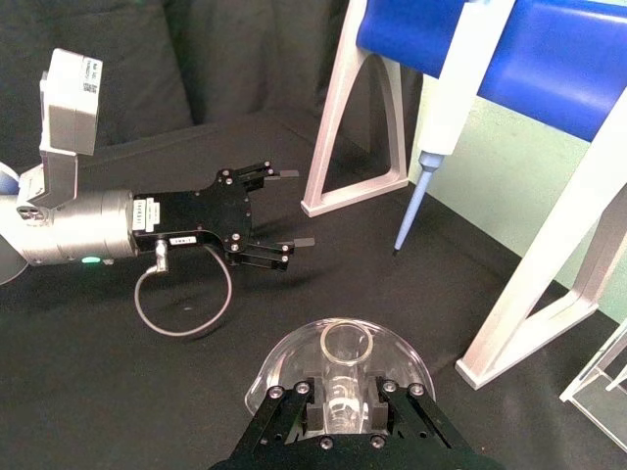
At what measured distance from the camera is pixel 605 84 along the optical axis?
0.722 ft

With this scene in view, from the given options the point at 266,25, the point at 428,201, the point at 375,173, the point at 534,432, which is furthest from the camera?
the point at 266,25

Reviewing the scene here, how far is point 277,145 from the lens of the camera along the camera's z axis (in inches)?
26.10

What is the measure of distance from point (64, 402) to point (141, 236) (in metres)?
0.156

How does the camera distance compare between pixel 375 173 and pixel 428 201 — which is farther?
pixel 375 173

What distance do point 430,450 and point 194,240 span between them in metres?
0.268

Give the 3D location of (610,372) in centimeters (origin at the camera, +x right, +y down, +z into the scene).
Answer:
(24.4, 11.2, 31.3)

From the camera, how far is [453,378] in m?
0.342

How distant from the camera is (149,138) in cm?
68.4

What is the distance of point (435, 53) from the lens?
0.321 metres

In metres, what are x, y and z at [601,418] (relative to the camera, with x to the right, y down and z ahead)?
(0.231, 0.147, 0.307)

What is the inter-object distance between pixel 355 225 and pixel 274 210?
0.361 ft

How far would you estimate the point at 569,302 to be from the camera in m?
0.380

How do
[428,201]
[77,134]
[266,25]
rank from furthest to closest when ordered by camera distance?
[266,25]
[428,201]
[77,134]

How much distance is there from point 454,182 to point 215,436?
2.500ft

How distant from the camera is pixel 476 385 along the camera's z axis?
32.5 cm

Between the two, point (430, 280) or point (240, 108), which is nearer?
point (430, 280)

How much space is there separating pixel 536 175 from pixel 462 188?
18.0 centimetres

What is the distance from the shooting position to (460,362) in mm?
339

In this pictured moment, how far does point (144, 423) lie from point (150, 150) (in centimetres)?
47.7

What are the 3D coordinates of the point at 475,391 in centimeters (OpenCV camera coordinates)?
(14.1, 13.5, 33.2)

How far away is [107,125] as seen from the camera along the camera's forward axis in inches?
25.59
